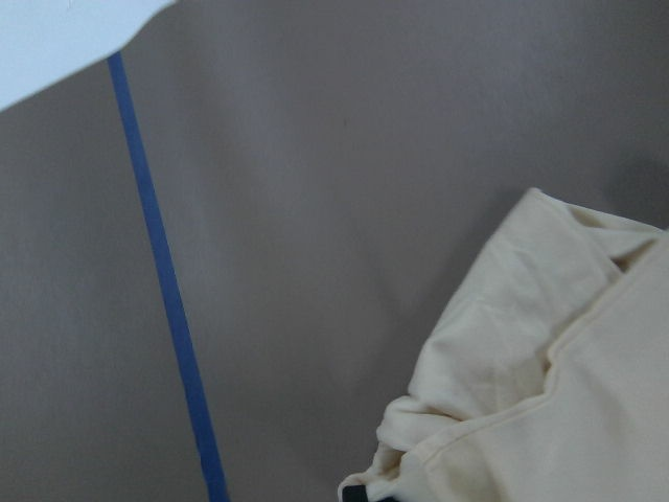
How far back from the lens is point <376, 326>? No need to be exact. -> roughly 23 centimeters
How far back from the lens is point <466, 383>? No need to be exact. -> roughly 20 centimeters
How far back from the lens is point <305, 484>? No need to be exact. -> roughly 22 centimeters
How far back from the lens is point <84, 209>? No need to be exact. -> roughly 29 centimeters
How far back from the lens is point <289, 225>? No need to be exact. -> roughly 25 centimeters
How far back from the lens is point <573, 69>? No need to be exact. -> roughly 24 centimeters
